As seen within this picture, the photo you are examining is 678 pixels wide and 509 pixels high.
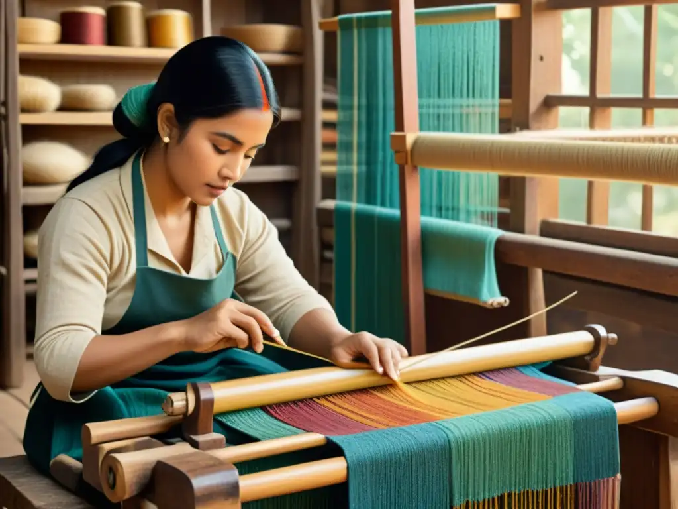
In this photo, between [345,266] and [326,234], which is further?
[326,234]

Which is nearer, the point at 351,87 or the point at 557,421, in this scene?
the point at 557,421

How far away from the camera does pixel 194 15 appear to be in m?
4.31

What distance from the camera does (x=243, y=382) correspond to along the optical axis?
4.49 ft

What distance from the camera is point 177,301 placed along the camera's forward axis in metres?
1.66

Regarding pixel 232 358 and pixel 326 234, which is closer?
pixel 232 358

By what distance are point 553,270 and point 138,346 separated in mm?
1438

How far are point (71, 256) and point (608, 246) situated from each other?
1655mm

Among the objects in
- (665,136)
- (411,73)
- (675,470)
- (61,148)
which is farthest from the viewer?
(61,148)

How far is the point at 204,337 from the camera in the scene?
4.56 feet

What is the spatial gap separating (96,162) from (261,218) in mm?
316

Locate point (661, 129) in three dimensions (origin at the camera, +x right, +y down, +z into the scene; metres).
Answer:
(0.74, -0.29, 2.28)

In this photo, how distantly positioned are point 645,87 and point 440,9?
2.00 ft

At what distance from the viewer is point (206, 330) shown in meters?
1.39

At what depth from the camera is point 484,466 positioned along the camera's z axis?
1.36m

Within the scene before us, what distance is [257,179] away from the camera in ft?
13.8

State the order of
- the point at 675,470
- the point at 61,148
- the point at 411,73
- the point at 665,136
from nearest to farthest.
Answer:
1. the point at 675,470
2. the point at 665,136
3. the point at 411,73
4. the point at 61,148

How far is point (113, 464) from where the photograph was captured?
3.82 feet

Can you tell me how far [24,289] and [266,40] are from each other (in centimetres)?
141

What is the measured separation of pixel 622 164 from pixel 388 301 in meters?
1.06

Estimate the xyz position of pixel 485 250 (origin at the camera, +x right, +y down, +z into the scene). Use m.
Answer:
(0.40, -0.01, 2.69)

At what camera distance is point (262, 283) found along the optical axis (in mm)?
1848

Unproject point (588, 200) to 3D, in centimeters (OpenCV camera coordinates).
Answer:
(75, -16, 299)
